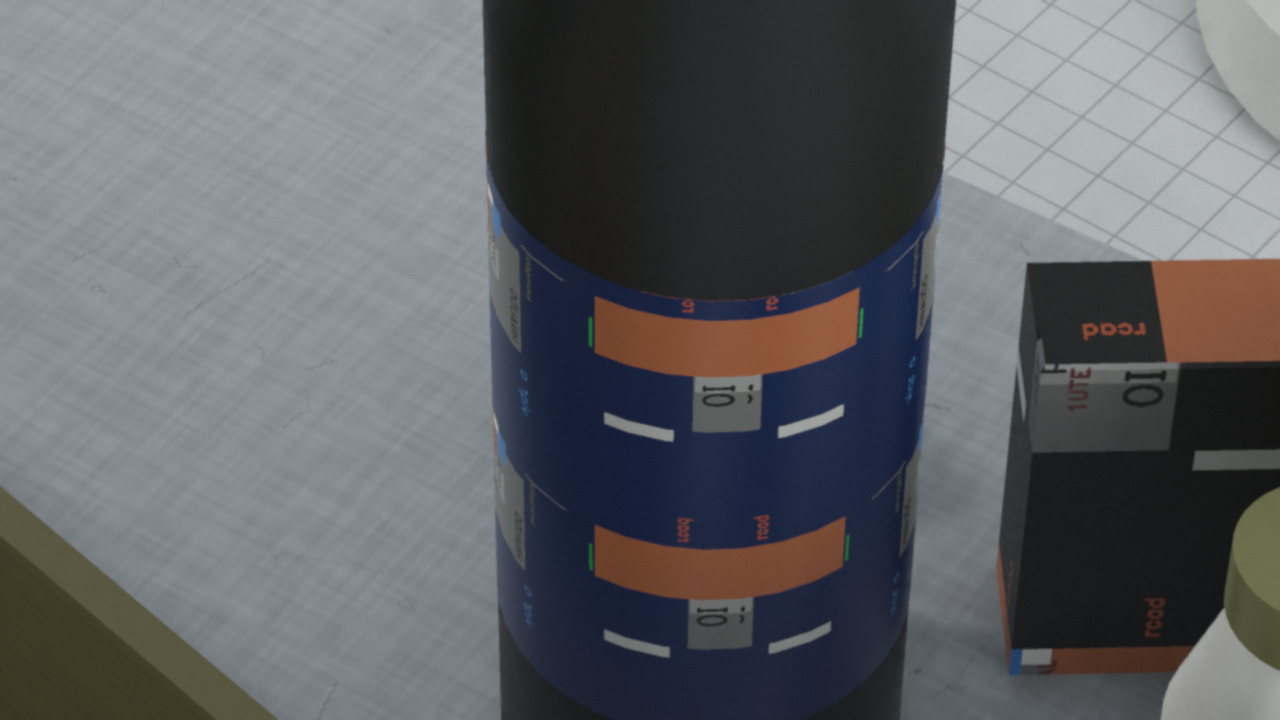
From the viewpoint of this photo, pixel (862,408) is 72.2 cm away.
Pixel (61,675) lies at roughly 76.8 cm from the camera.
The straight-line distance between pixel (915,109) and pixel (862,408) is 6.2 cm.
The camera depth at pixel (896,387) is 72.8 cm.
The estimated depth of pixel (710,550) from the camera is 73.4 cm.
Seen from the camera, pixel (664,566) lies at a depth of 73.8 cm.
The 3D distance between pixel (802,79) and pixel (896,387) comes to 8.2 cm.
